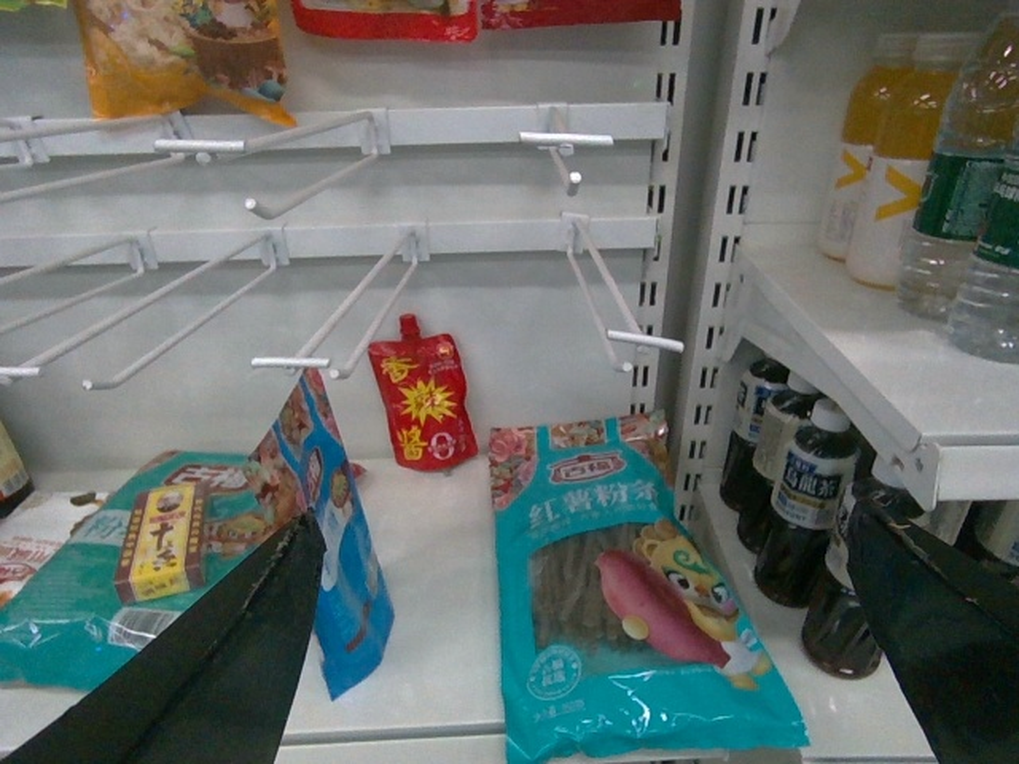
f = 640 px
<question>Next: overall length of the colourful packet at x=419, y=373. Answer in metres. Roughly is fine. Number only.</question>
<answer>0.17</answer>
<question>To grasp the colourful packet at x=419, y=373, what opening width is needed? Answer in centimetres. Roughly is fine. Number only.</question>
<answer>9</answer>
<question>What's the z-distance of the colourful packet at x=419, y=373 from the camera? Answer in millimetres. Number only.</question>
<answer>685</answer>
